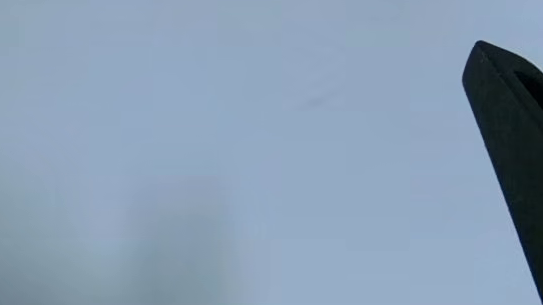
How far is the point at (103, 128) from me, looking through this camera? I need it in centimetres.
29.7 centimetres
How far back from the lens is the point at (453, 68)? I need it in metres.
0.349 metres
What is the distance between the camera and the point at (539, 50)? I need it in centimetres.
36.4 centimetres
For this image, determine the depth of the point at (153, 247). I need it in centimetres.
27.8 centimetres
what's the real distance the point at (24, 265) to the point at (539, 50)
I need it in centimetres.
28.0 centimetres
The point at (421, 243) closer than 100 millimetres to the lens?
No
